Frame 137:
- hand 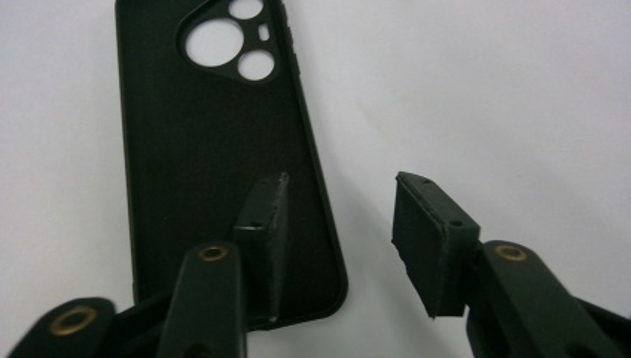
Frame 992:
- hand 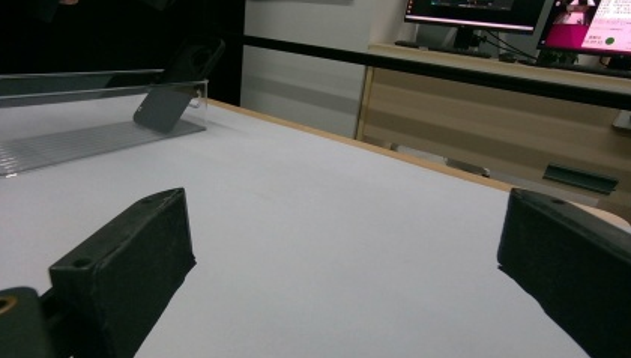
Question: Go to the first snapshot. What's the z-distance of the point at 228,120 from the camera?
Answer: 14.6 centimeters

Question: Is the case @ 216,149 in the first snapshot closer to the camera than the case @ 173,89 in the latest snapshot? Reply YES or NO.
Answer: YES

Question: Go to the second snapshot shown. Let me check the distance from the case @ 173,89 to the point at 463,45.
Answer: 170.7 centimeters

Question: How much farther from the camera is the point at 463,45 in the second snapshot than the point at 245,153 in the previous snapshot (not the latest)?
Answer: 156.6 centimeters

